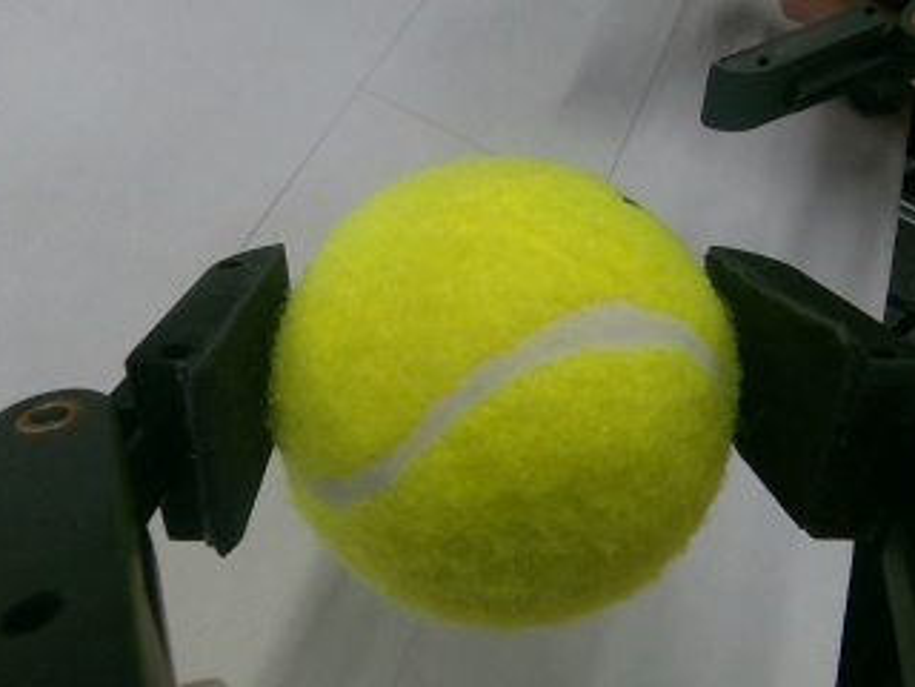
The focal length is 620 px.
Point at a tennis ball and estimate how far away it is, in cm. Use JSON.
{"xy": [501, 393], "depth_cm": 7.4}
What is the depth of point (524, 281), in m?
0.076
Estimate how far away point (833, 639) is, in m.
0.171
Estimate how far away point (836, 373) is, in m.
0.080
